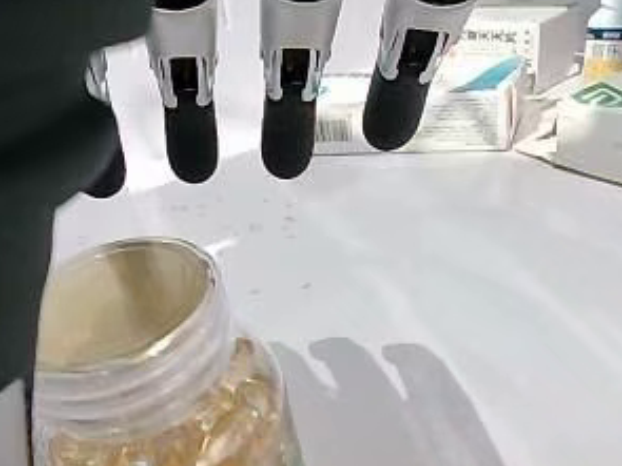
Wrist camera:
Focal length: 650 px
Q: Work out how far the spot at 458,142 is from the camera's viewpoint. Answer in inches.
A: 14.4
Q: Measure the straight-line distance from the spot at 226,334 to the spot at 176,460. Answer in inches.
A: 1.0
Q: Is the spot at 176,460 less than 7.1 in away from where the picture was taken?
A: yep
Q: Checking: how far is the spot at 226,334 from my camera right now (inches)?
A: 4.7
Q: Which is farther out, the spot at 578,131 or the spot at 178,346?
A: spot at 578,131
